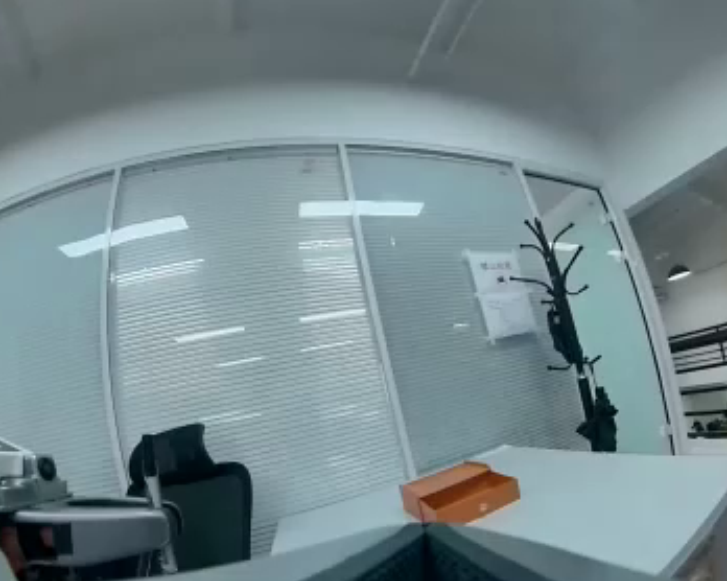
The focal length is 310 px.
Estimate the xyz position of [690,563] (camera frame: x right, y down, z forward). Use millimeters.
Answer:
(476, 379, 193)

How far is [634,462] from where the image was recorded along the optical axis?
55.8cm

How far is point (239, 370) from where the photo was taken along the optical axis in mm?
1160

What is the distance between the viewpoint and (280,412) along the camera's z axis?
1124 mm

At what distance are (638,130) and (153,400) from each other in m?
3.431

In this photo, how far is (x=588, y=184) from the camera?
7.000 feet

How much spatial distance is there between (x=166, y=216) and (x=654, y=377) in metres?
3.120

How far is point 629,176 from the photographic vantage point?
2007 millimetres

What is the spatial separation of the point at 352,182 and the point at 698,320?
4.054 metres

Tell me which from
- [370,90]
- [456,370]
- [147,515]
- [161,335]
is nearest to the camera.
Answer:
[147,515]

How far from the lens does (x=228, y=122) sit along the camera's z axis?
1.640m

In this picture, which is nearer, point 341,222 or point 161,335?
point 161,335

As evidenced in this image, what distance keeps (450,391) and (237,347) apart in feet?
2.944

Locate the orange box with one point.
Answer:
(460, 496)

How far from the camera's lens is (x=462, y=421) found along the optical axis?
4.063 ft

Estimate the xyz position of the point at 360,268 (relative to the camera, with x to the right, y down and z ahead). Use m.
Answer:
(-0.015, -0.097, 1.418)

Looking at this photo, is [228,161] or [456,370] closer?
[456,370]

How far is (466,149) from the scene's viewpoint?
184.5cm
